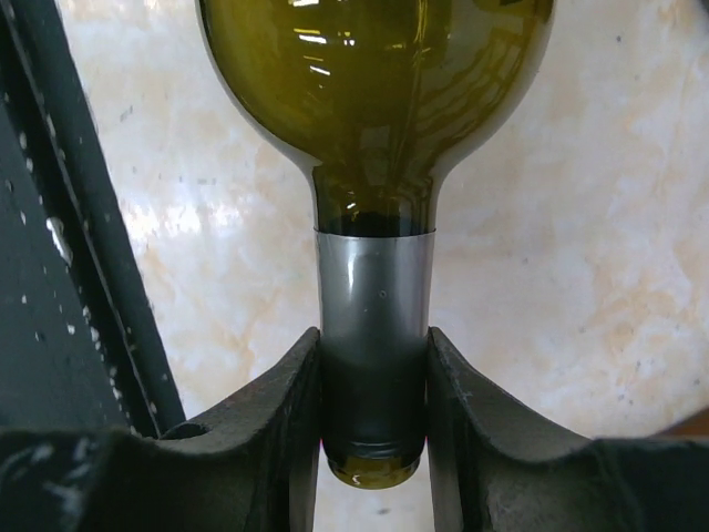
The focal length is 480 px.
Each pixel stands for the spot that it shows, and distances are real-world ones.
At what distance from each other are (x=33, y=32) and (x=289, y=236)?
102 millimetres

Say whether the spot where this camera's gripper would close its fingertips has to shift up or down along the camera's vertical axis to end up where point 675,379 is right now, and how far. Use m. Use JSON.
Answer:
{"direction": "down", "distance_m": 0.038}

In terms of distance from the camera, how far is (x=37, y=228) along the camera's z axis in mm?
179

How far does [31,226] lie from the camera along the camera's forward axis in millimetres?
178

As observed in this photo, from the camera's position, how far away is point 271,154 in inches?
6.90

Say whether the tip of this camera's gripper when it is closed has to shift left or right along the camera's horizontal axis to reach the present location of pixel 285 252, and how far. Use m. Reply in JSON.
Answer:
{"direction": "left", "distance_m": 0.034}

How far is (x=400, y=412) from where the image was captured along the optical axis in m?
0.083

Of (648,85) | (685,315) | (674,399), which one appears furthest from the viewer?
(674,399)

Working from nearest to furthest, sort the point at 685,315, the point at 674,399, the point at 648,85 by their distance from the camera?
the point at 648,85 < the point at 685,315 < the point at 674,399

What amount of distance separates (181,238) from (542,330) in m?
0.161

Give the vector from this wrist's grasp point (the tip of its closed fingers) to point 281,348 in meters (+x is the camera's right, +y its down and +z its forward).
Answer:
(-0.038, 0.014, 0.061)

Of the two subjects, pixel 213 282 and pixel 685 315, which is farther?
pixel 685 315

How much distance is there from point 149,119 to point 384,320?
11.2 cm

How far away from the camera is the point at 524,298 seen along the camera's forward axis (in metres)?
0.209

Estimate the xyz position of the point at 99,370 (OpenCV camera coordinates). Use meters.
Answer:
(-0.105, 0.043, 0.205)

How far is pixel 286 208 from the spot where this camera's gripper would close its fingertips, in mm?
64

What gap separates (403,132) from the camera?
0.096 m

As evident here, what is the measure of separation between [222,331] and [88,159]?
0.266ft

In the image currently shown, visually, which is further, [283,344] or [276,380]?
[283,344]

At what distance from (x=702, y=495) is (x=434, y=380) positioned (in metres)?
0.078

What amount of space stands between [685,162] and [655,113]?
0.027 m

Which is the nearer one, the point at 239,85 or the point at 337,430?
the point at 337,430

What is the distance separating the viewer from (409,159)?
0.101 meters

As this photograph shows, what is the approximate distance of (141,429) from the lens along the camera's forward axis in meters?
0.222

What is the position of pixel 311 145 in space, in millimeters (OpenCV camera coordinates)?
(-9, -25, 102)

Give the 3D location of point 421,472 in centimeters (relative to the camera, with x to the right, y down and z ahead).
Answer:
(0.5, 1.4, 3.3)

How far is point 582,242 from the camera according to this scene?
0.655 ft
